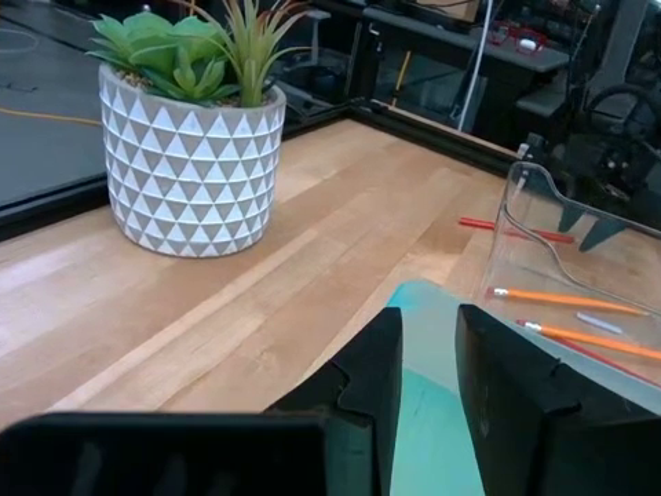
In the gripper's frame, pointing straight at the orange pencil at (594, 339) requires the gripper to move down.
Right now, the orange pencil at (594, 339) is 13.1 inches from the gripper tips.
